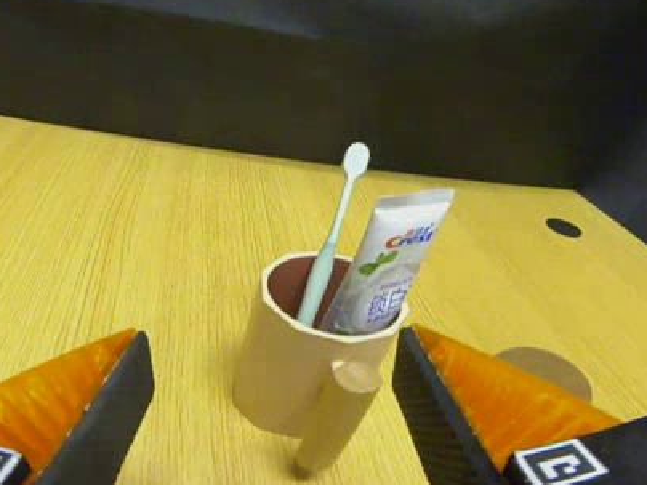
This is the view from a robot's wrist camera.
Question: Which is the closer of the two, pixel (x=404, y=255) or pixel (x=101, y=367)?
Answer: pixel (x=101, y=367)

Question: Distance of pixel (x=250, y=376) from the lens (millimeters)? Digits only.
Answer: 255

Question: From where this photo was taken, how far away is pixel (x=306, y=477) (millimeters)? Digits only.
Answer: 243

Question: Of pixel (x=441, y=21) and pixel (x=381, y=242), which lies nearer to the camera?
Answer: pixel (x=381, y=242)

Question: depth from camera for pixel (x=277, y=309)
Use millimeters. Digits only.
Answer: 222

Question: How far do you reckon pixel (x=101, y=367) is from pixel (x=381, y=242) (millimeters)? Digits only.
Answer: 119

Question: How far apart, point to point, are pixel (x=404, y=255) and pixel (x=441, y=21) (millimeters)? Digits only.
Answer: 424

